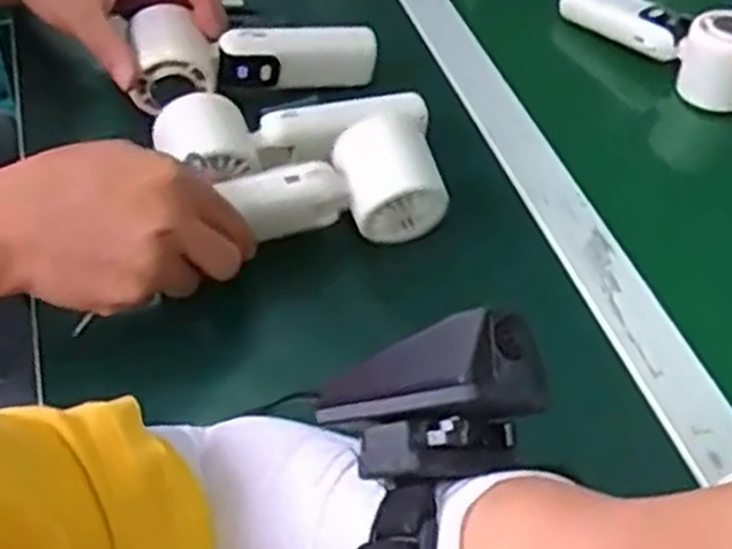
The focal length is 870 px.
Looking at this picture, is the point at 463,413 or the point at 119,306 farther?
the point at 119,306

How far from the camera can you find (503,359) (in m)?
0.231

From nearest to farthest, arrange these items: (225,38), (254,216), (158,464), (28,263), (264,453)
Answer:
(158,464) → (264,453) → (28,263) → (254,216) → (225,38)

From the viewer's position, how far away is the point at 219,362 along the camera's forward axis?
1.691ft

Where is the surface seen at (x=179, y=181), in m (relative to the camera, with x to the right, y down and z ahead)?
(-0.090, -0.045, 0.418)

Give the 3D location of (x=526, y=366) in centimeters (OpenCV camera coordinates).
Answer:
(4.3, 2.4, 23.4)

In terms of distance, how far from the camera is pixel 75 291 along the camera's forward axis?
0.408m

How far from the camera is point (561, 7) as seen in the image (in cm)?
70.7

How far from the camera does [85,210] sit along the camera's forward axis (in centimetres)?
39.8

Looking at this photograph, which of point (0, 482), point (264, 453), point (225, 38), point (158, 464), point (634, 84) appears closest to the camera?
point (0, 482)

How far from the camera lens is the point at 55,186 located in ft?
1.333

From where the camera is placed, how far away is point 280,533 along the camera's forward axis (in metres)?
0.282

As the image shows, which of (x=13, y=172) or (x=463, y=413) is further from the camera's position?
(x=13, y=172)

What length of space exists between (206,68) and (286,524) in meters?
0.366

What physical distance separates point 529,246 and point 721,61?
0.235m

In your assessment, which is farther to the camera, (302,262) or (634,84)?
(634,84)

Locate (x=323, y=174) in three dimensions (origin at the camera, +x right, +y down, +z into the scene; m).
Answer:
(-0.024, -0.056, 0.484)

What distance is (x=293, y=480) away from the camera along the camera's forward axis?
0.291m

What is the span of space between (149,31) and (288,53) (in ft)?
0.302

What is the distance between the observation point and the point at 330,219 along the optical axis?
1.665ft

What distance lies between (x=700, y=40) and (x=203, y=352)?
417mm

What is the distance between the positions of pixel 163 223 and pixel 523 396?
0.746 feet

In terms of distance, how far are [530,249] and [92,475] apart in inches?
12.61
